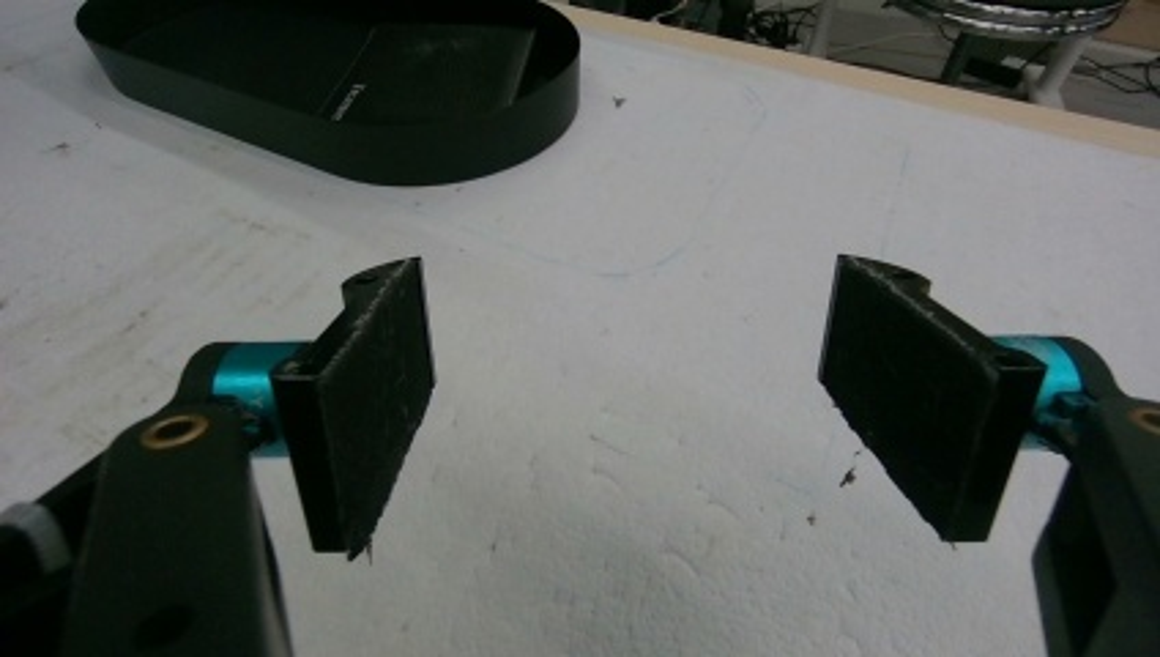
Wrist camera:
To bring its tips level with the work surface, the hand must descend 2.6 inches.
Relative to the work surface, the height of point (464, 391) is 0.0 inches.
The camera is 6.1 inches above the work surface.
